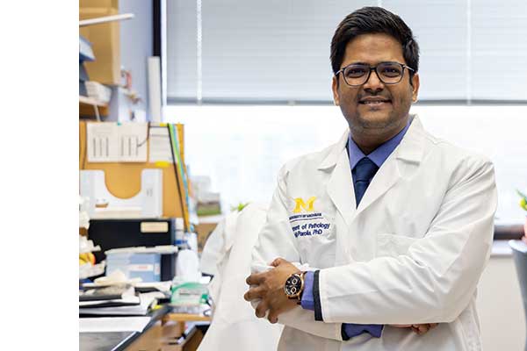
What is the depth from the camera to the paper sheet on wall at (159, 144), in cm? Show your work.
Edge pixels: (160, 125), (160, 162)
Actual size parallel to the image plane ≈ 16.7 cm
Size in the image = 162 − 125 = 37 px
Focal length ≈ 620 px
Distance = focal length × actual size / size in the image = 620 × 16.7 / 37 = 279.8 cm
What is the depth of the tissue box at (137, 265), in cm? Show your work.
Edge pixels: (106, 266), (160, 266)
Actual size parallel to the image plane ≈ 23.0 cm
Size in the image = 160 − 106 = 54 px
Distance = focal length × actual size / size in the image = 620 × 23.0 / 54 = 264.1 cm
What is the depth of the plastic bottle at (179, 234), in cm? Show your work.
Edge pixels: (180, 217), (181, 247)
Actual size parallel to the image plane ≈ 13.0 cm
Size in the image = √((181 − 180)² + (247 − 217)²) = 30 px
Distance = focal length × actual size / size in the image = 620 × 13.0 / 30 = 268.7 cm
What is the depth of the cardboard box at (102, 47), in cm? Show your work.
Edge pixels: (99, 0), (99, 82)
Actual size parallel to the image plane ≈ 41.3 cm
Size in the image = 82 − 0 = 82 px
Distance = focal length × actual size / size in the image = 620 × 41.3 / 82 = 312.3 cm
